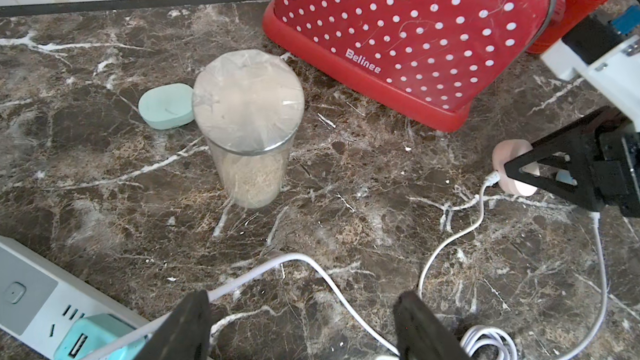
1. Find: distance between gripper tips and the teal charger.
6.9 in.
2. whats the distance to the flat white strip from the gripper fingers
10.8 in.
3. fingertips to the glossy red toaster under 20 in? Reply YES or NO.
YES.
